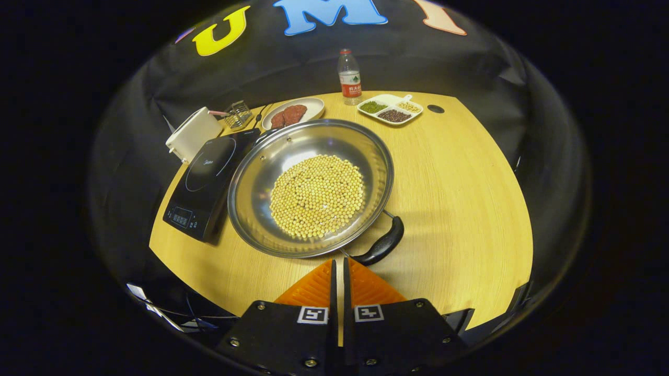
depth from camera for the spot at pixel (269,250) 18.9 cm
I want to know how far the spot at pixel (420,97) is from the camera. 43.9 cm
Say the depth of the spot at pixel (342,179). 29.3 cm
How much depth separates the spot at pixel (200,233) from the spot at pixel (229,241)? 4.2 cm
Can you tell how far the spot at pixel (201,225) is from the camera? 25.1 cm
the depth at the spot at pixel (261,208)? 27.8 cm
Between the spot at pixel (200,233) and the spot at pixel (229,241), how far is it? 6.5 cm
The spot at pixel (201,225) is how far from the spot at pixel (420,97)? 75.1 cm
